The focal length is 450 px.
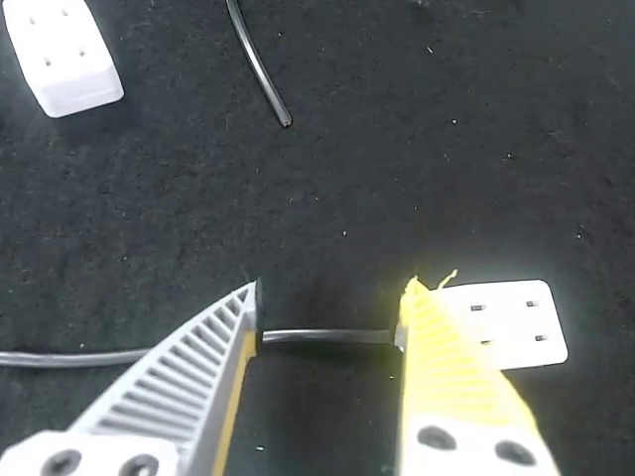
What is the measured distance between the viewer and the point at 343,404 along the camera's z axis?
0.513 ft

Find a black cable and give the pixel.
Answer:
(323,337)

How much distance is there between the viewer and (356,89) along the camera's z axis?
8.21 inches

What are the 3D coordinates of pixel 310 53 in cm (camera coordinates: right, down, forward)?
(0.2, -8.4, 21.3)

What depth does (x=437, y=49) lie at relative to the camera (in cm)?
22.6

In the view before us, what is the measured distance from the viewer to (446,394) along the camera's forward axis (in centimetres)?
8.9

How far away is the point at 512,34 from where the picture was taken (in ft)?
0.779

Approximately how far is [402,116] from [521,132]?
0.058 meters

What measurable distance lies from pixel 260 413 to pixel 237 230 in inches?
2.60

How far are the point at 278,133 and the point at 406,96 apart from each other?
0.213ft

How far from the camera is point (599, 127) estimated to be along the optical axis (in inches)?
8.73

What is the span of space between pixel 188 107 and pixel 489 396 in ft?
0.519

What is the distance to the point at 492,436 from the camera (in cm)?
7.6

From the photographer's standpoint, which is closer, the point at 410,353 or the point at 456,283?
the point at 410,353

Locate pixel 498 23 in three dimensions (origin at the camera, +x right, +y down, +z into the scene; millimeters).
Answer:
(102, -110, 239)

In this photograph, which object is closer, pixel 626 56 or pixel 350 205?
pixel 350 205

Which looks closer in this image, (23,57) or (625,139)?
(23,57)

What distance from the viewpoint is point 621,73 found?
0.239 m
